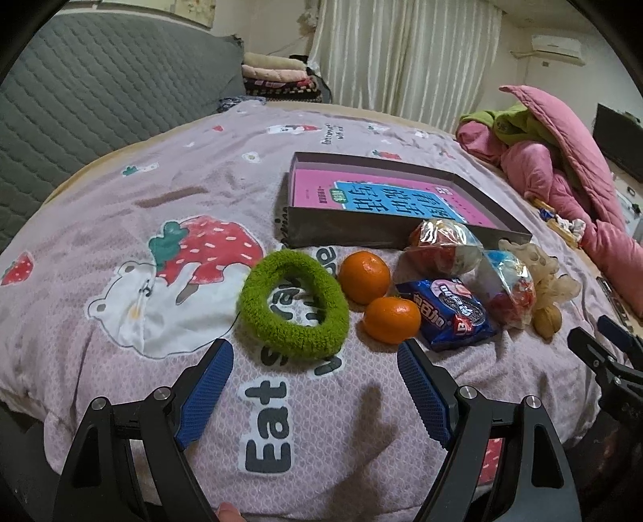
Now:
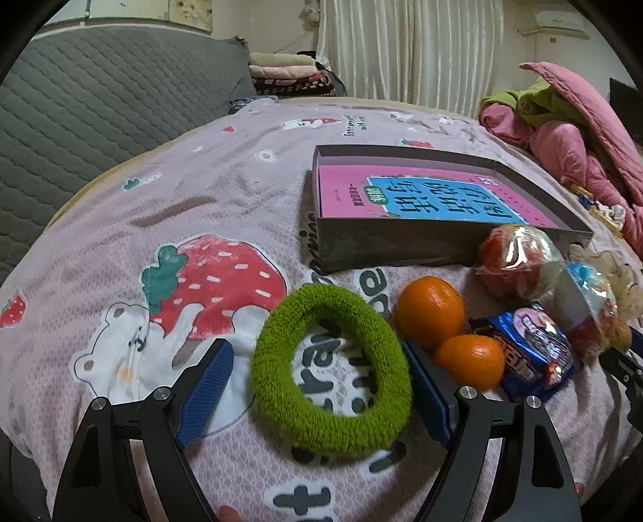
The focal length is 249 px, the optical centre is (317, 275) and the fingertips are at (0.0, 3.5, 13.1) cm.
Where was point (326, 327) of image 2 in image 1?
[290, 281]
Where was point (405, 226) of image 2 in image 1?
[356, 217]
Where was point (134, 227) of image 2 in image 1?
[138, 206]
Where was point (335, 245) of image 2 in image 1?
[301, 228]
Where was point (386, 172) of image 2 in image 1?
[351, 178]
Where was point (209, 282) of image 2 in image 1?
[206, 247]
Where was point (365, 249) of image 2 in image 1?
[323, 233]
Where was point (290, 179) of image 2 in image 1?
[271, 179]
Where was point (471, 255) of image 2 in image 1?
[405, 241]
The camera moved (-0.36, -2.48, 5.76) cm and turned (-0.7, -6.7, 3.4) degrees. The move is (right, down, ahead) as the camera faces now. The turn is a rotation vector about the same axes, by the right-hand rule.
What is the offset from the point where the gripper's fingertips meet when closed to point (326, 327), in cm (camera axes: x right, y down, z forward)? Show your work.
Same point in image 1: (290, 281)
Lens distortion: small
With the camera's turn undone = (290, 281) rotated by (0.7, 6.7, -3.4) degrees = (320, 279)
Shift in y = 279 − 327 = -48 px
Pixels from centre = 279 − 275 = 4 px
Depth = (focal length × move down − pixels from centre × move ahead) ÷ shift = (249 × (-2.48) − 4 × 5.76) ÷ (-48) = (-617.52 − 23.04) ÷ (-48) = -640.56 ÷ (-48) = 13.3 cm
Right of the camera = (x − centre x) × depth ÷ focal length = (326 − 317) × 13.3 ÷ 249 = 0.5 cm
Down from the camera = (y − centre y) × depth ÷ focal length = (327 − 275) × 13.3 ÷ 249 = 2.8 cm
From the fingertips = (right, down, depth) − fingertips = (0.5, 2.8, 13.3) − (0.0, 3.5, 13.1) = (0.5, -0.7, 0.2) cm
Would closing now pinch that exact spot? yes
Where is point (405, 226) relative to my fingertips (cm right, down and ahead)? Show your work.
Same point in image 1: (356, 217)
Lens distortion: too large to triangulate
Depth ≈ 14.0 cm
Right of the camera ≈ 5.3 cm
Down from the camera ≈ -2.9 cm
From the fingertips = (right, down, depth) − fingertips = (5.3, -2.9, 14.0) − (0.0, 3.5, 13.1) = (5.3, -6.4, 0.9) cm
Would closing now pinch that exact spot? no
